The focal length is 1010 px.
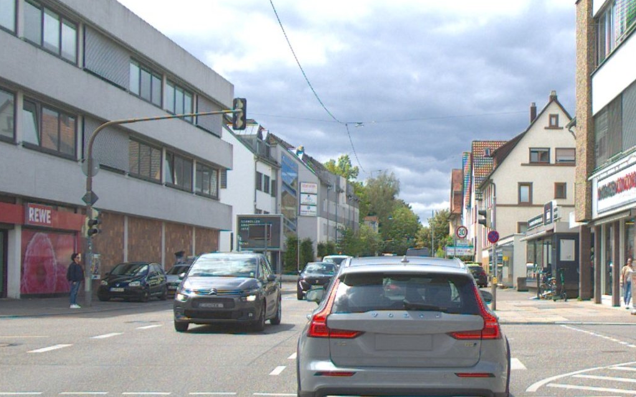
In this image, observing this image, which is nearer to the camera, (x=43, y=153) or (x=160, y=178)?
(x=43, y=153)

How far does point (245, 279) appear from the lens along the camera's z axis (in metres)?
21.3

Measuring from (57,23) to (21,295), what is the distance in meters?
10.5

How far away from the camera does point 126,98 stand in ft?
151

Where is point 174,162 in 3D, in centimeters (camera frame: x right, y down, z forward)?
(-806, -189, 5822)

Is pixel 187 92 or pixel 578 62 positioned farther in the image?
pixel 187 92

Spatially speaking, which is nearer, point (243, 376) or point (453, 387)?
point (453, 387)

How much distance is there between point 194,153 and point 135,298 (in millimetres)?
18643

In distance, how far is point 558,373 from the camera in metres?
12.9

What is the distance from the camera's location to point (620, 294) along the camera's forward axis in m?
32.5

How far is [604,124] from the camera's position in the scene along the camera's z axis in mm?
33814

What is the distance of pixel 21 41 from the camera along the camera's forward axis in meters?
37.6

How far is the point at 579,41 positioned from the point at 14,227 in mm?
21486

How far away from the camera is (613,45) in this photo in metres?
33.0

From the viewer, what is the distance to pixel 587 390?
11.2 metres

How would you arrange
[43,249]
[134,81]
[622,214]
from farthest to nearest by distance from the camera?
[134,81], [43,249], [622,214]

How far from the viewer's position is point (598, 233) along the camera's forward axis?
35876 millimetres

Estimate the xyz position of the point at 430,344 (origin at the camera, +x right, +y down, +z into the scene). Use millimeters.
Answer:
(882, 1094, 7838)

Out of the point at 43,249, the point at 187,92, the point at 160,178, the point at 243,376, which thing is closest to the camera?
the point at 243,376

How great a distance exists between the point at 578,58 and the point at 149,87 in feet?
80.2

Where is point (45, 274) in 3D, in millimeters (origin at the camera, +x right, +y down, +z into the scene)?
(-10276, 2790, 39169)

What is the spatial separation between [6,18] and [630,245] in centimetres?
2281

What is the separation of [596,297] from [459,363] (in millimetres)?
29520
